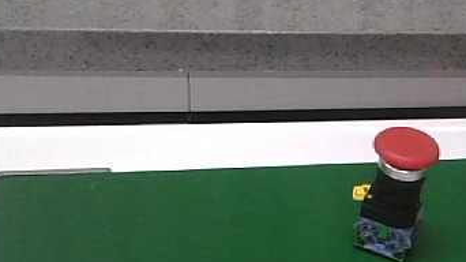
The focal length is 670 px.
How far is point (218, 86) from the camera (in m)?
0.645
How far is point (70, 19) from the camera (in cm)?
59.5
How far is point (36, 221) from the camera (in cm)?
42.2
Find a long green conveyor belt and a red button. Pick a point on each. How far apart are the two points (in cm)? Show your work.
Long green conveyor belt: at (98, 255), depth: about 40.2 cm
Red button: at (408, 148), depth: about 38.2 cm
Offset in the image plane: about 19.2 cm
Depth offset = 40.2 - 38.2 = 2.0 cm
Distance = sqrt(offset in the image plane^2 + depth offset^2) = sqrt(19.2^2 + 2.0^2) = 19.3 cm
